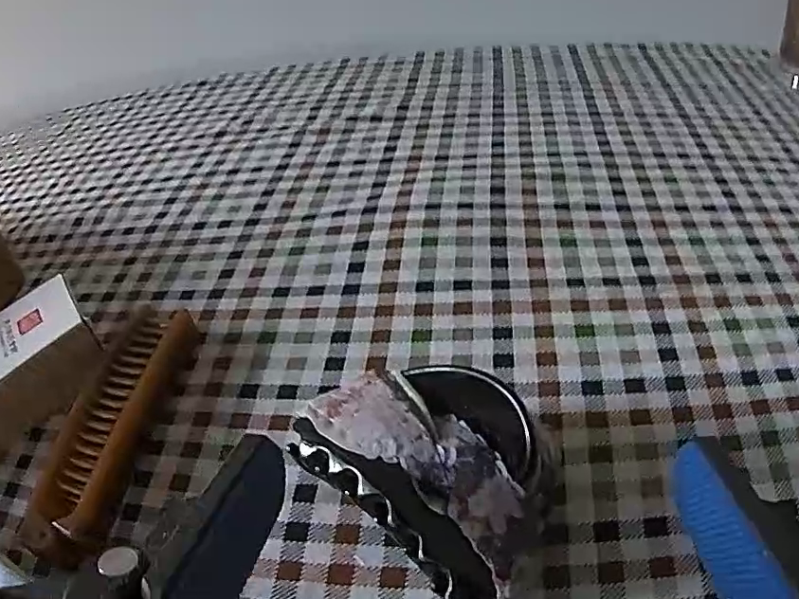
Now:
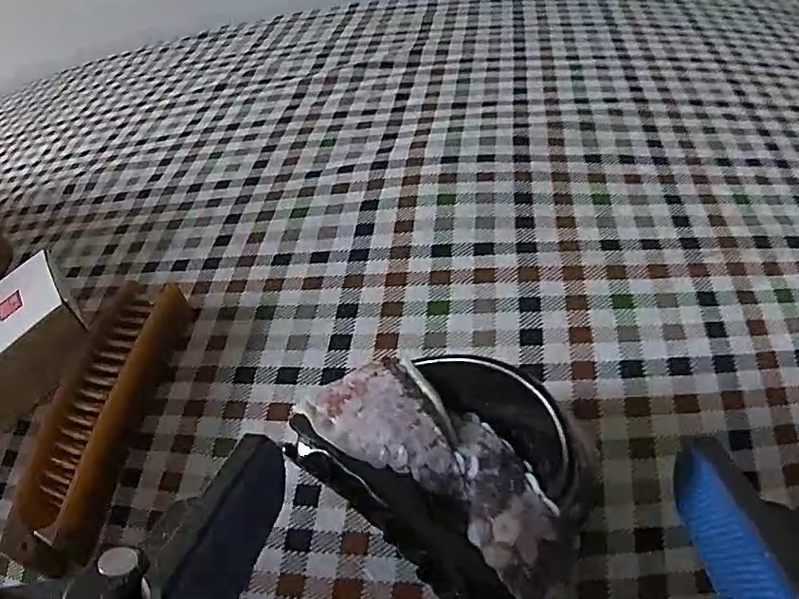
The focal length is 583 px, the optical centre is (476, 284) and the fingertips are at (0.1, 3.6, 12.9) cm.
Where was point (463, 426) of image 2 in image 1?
[443, 425]
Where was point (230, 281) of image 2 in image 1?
[234, 310]
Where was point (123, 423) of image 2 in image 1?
[138, 430]
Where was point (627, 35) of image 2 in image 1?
[599, 92]
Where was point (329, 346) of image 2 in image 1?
[324, 367]
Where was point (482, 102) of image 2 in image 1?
[463, 155]
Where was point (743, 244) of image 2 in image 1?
[696, 280]
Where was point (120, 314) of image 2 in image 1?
[135, 334]
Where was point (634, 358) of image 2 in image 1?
[594, 379]
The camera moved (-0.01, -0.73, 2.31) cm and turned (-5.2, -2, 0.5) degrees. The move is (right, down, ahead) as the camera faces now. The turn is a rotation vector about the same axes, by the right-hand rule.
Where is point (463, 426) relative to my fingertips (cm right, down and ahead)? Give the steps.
Same point in image 1: (443, 425)
Lens distortion: small
Corrected for the turn = (443, 425) rotated by (5.2, 2, -0.5) degrees = (465, 370)
Disparity in y = 370 - 426 = -56 px
Pixels from centre = 370 - 284 = 86 px
Depth = (focal length × move down - pixels from centre × move ahead) / disparity = (583 × (-0.73) - 86 × 2.31) / (-56) = (-425.59 - 198.66) / (-56) = -624.25 / (-56) = 11.1 cm
Right of the camera = (x - centre x) × depth / focal length = (463 - 476) × 11.1 / 583 = -0.2 cm
Down from the camera = (y - centre y) × depth / focal length = (426 - 284) × 11.1 / 583 = 2.7 cm
Offset = (right, down, depth) - fingertips = (-0.2, 2.7, 11.1) - (0.1, 3.6, 12.9) = (-0.3, -0.9, -1.8) cm
Would the fingertips close on that exact spot? maybe
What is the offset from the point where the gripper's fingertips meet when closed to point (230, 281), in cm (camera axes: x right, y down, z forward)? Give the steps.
Same point in image 1: (234, 310)
Lens distortion: small
Corrected for the turn = (234, 310) rotated by (5.2, 2, -0.5) degrees = (258, 259)
Disparity in x = 258 - 230 = 28 px
Pixels from centre = 258 - 476 = -218 px
Depth = (focal length × move right - pixels from centre × move ahead) / disparity = (583 × (-0.01) - (-218) × 2.31) / 28 = (-5.83 - (-503.58)) / 28 = 497.75 / 28 = 17.8 cm
Right of the camera ≈ -8.0 cm
Down from the camera ≈ -0.1 cm
Offset = (right, down, depth) - fingertips = (-8.0, -0.1, 17.8) - (0.1, 3.6, 12.9) = (-8.1, -3.7, 4.9) cm
Would the fingertips close on that exact spot? no
